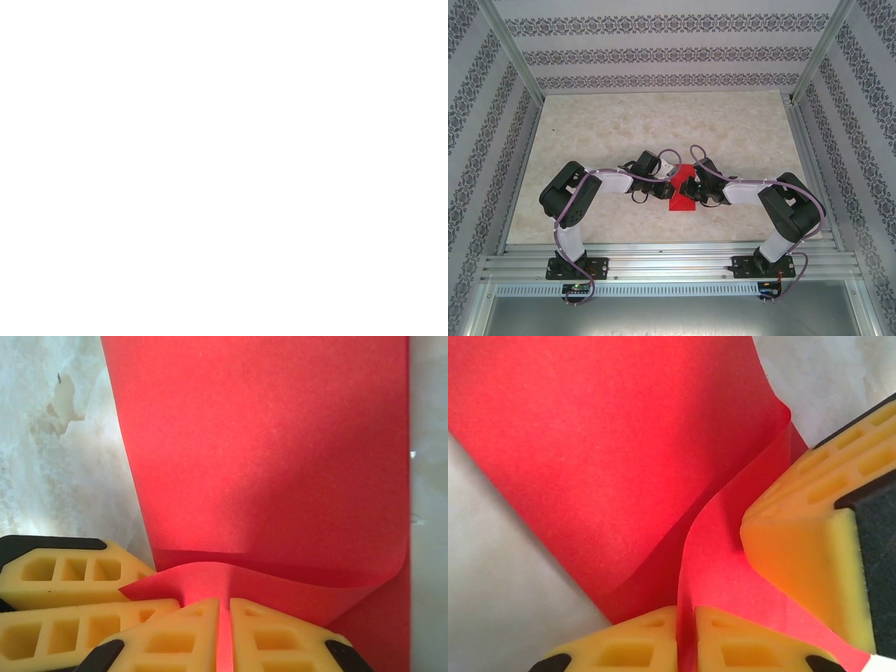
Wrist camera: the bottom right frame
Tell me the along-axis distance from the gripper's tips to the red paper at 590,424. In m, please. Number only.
0.016

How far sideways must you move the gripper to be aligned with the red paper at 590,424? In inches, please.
left 1.0

